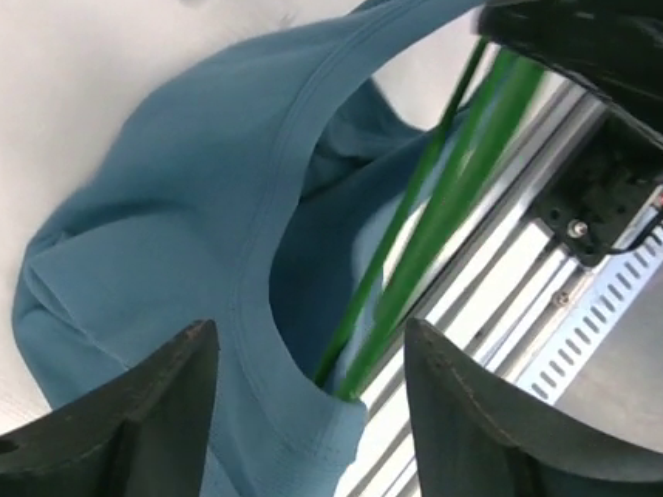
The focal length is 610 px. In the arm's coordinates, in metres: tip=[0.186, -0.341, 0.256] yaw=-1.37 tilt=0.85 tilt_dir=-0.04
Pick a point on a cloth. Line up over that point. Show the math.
Cloth: at (195, 219)
Going straight down, the gripper lands at: (213, 266)
Error right in the image ~ -0.014 m
Error up in the image ~ 0.029 m
Image right, in the arm's axes = (cos(yaw), sin(yaw)) = (cos(-1.37), sin(-1.37)) = (0.199, -0.980)
Image up, in the arm's axes = (-sin(yaw), cos(yaw)) = (0.980, 0.199)
Move = error right * image right + error up * image up = -0.014 * (0.199, -0.980) + 0.029 * (0.980, 0.199) = (0.026, 0.019) m
Goal = tip + move = (0.186, -0.341) + (0.026, 0.019) = (0.212, -0.322) m
Length of the move = sqrt(0.026**2 + 0.019**2) = 0.032 m
Lined up before the move (within 0.02 m)? 0.032 >= 0.02, so no
